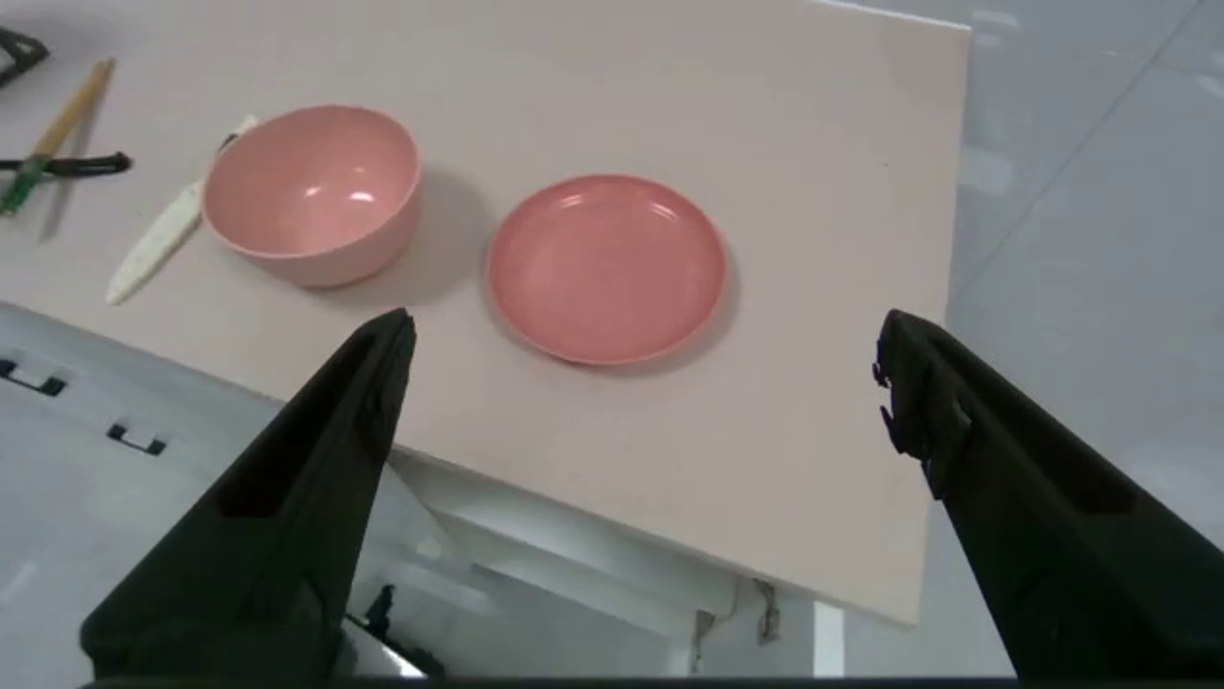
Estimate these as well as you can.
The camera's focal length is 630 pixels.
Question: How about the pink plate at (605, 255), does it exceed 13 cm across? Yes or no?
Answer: Yes

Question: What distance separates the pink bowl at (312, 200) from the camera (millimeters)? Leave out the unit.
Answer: 472

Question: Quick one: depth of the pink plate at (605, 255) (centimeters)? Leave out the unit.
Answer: 45.9

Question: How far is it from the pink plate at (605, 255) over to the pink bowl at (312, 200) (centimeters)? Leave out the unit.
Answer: 22.7

